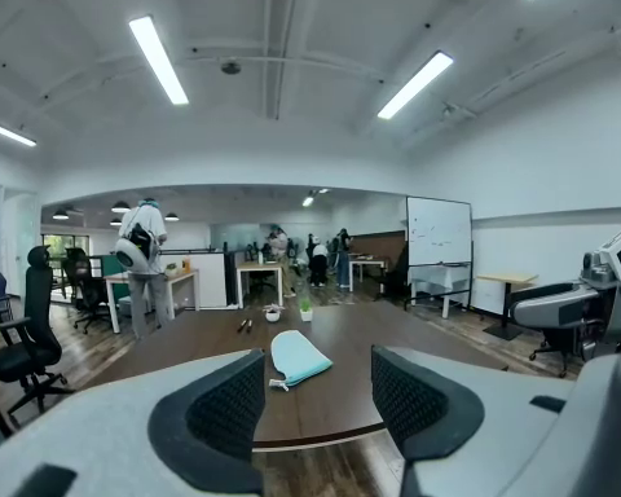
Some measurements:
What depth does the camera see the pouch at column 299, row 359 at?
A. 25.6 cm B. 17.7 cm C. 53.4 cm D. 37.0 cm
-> C
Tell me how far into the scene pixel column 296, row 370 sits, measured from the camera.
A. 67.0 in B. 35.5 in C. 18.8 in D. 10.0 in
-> C
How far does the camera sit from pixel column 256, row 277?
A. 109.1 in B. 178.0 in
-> B
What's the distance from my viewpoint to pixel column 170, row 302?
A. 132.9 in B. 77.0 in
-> B
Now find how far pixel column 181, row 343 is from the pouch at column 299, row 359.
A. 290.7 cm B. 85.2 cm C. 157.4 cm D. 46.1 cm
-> D
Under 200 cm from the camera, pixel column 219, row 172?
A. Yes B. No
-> B
